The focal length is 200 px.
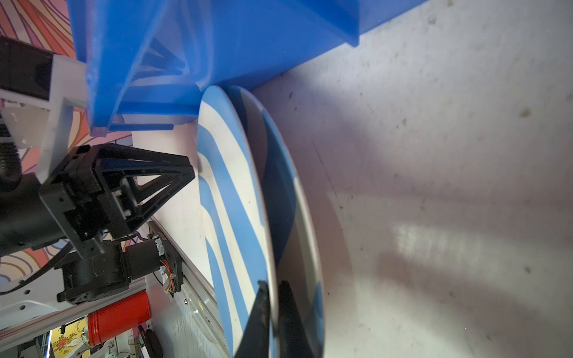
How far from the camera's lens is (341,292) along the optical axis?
0.402 feet

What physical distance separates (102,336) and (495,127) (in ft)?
3.091

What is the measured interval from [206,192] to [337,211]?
11.4 cm

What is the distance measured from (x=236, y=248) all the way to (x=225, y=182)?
3.7 centimetres

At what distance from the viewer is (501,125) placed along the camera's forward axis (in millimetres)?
65

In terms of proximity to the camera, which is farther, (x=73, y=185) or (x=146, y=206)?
(x=146, y=206)

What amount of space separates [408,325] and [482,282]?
4.0 centimetres

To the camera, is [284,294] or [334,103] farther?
[334,103]

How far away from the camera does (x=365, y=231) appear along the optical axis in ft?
0.347

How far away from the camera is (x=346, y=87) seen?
0.098 m

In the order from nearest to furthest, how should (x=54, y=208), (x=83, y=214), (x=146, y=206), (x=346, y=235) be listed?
(x=346, y=235) → (x=54, y=208) → (x=83, y=214) → (x=146, y=206)

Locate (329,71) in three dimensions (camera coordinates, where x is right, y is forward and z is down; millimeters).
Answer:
(28, 103, -52)

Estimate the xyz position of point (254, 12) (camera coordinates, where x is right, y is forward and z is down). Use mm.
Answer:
(-6, 61, -47)

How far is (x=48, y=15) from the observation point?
0.475m

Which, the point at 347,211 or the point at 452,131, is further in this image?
the point at 347,211

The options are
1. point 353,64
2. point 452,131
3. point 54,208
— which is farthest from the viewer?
point 54,208

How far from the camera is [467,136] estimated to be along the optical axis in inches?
2.81

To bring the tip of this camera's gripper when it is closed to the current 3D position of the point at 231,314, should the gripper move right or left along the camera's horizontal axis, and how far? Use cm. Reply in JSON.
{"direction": "left", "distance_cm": 3.2}

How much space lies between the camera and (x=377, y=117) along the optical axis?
91 millimetres

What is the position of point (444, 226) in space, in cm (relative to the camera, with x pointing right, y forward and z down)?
(6.9, 8.1, 1.8)

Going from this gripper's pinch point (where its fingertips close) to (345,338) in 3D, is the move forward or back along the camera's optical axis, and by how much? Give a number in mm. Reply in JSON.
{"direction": "forward", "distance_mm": 31}

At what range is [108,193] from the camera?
0.166 m

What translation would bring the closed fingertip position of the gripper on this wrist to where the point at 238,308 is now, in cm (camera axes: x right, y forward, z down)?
(-2.3, 3.7, 2.9)

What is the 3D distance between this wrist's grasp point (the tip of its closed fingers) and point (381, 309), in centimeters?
6.1

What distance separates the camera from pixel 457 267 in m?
0.080

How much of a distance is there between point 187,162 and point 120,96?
0.123 metres

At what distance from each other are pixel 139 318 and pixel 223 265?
0.776 meters
